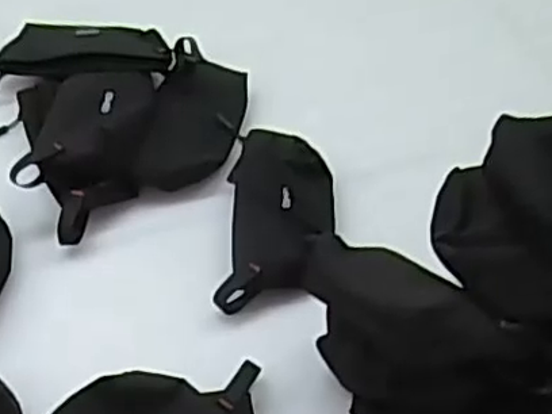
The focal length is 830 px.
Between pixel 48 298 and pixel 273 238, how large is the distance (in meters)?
0.21

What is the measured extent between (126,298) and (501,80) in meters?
0.46

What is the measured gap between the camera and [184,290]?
2.481 ft

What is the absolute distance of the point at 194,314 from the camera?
739 mm

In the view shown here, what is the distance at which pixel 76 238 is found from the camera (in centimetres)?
78.1

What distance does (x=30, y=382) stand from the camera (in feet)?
2.21

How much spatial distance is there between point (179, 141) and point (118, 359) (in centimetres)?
25.1

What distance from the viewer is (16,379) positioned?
26.53 inches

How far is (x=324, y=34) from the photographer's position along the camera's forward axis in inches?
38.30

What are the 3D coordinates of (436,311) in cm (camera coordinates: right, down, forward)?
(9.8, 6.5, 50.7)

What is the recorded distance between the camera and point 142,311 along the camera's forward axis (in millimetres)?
741

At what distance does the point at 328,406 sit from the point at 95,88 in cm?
42.2

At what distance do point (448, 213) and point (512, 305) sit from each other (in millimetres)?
105

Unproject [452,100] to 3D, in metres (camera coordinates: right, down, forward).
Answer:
(0.191, -0.113, 0.926)

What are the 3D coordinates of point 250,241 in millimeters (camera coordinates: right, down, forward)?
(-24, 33, 765)

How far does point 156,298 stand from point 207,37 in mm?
367

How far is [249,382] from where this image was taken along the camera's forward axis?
2.228ft

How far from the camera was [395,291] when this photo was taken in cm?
52.7
